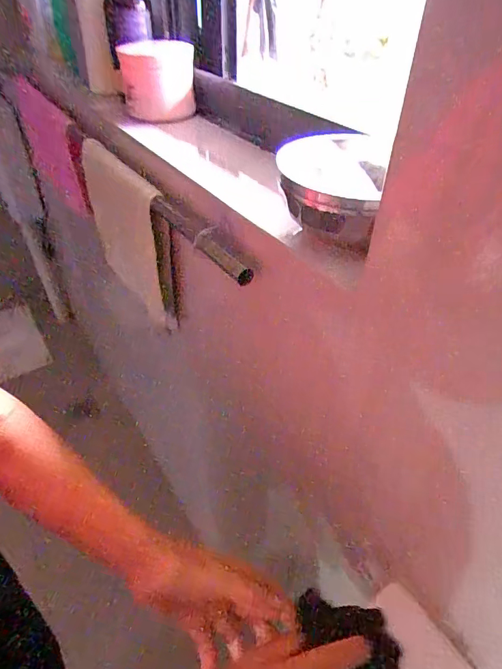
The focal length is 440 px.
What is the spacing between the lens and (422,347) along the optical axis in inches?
15.48

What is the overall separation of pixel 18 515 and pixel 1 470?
0.040 m

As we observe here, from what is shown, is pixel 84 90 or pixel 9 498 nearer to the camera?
pixel 9 498

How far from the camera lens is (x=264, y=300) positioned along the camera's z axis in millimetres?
548

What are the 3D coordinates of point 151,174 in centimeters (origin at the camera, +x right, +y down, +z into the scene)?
(-12.3, -19.8, 54.1)

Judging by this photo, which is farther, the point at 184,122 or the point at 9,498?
the point at 184,122

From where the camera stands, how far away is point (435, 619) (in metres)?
0.372

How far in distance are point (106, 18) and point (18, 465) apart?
2.057 feet

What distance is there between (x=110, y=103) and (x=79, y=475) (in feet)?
1.834

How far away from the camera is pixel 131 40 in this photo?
2.143ft

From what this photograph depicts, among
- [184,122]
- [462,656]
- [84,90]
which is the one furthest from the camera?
[84,90]

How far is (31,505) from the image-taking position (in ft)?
1.208

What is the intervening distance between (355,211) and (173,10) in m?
0.551

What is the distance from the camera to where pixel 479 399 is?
1.253 feet

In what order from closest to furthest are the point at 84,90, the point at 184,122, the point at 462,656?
the point at 462,656
the point at 184,122
the point at 84,90

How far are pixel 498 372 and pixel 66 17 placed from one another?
0.747m

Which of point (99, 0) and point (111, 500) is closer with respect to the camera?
point (111, 500)

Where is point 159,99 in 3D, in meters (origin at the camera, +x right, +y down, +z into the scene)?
(-0.128, -0.332, 0.616)

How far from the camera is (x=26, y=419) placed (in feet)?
1.282

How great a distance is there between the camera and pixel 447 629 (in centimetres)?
36.6

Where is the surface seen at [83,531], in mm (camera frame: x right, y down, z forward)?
(-143, 168, 374)

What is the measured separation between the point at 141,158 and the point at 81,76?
250mm

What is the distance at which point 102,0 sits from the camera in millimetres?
644
